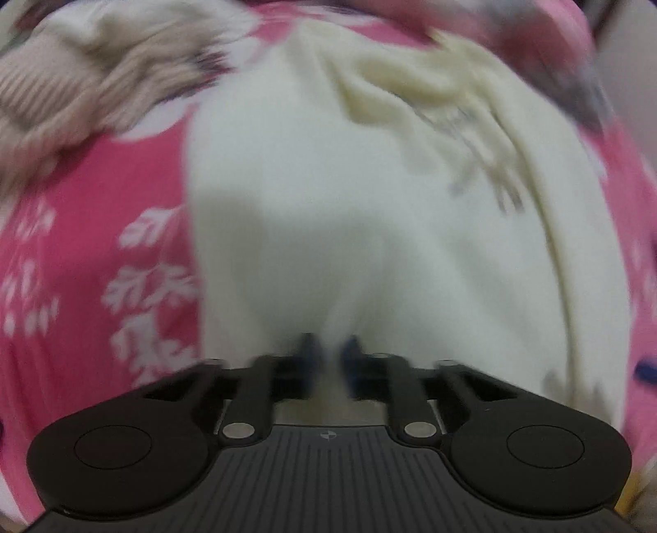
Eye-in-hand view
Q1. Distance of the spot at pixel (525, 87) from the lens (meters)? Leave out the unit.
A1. 0.308

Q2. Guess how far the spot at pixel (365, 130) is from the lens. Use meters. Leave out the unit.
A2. 0.261

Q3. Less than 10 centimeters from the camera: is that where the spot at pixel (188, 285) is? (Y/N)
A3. N

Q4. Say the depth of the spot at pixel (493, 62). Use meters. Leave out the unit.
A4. 0.320

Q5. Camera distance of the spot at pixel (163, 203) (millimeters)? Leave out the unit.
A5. 211

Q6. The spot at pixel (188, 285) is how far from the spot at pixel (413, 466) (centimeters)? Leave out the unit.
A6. 17.6

